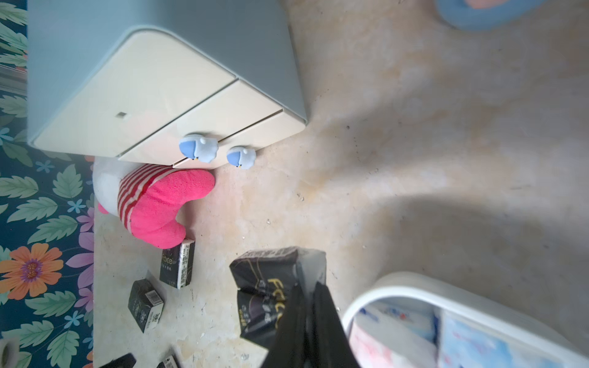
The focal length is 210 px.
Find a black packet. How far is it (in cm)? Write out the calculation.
Location: (175, 269)
Opposite edges: (174, 287), (179, 244)
Span in pixels = √((179 - 174)² + (287 - 244)²) = 43 px
True span ≈ 5.9 cm
Distance = focal length × true span / span in pixels = 210 × 5.9 / 43 = 28.8 cm
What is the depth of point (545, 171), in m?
0.148
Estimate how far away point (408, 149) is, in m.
0.188
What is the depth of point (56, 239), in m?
0.475
